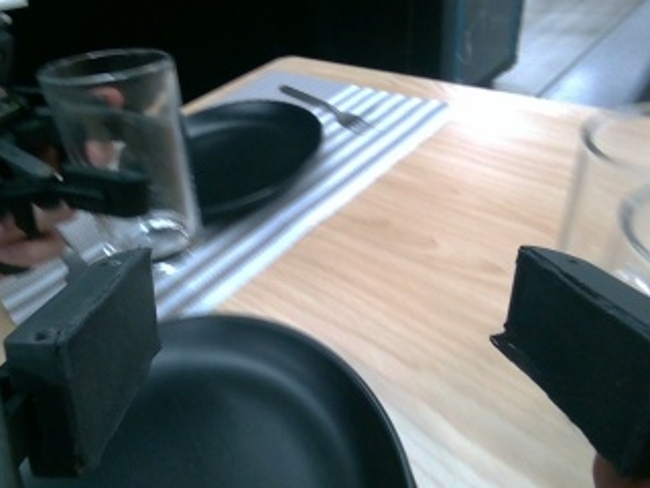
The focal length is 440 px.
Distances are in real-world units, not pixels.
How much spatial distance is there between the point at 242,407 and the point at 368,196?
0.212 m

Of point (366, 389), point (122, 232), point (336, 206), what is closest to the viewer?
point (366, 389)

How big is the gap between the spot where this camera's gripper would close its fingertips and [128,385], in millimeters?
54

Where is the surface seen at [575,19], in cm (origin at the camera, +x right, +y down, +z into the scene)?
(130.9, -117.7, 239.3)

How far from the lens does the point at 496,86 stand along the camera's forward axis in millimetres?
1942

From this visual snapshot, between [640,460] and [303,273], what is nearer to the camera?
[640,460]

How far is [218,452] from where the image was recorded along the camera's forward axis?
217 millimetres

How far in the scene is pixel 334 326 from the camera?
28.1 centimetres

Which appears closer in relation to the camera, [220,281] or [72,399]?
[72,399]

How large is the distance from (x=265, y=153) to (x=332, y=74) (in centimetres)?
21.8

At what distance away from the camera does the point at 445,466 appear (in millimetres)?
212

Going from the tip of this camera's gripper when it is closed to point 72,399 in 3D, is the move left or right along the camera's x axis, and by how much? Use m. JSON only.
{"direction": "left", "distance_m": 0.037}

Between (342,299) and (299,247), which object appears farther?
(299,247)

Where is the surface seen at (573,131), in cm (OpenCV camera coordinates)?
(22.4, -10.2, 41.3)

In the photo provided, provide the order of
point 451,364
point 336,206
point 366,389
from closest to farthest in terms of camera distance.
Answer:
1. point 366,389
2. point 451,364
3. point 336,206

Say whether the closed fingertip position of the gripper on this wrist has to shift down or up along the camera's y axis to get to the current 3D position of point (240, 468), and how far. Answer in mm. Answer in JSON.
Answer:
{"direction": "down", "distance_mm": 101}

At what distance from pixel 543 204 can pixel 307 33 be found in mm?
1427

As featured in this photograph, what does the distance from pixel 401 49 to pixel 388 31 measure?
6.8 cm

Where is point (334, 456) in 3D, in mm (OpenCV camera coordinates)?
(4, 98, 203)

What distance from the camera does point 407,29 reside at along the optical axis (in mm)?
1369

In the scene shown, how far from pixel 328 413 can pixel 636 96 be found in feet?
5.456

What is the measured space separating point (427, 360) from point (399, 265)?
0.078 m

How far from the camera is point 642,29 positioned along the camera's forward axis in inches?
85.92

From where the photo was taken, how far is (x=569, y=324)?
78 mm

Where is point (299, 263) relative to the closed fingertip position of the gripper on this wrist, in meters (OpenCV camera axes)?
(-0.020, 0.006, 0.216)

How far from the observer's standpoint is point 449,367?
0.251 meters

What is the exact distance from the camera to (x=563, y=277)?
0.080 metres
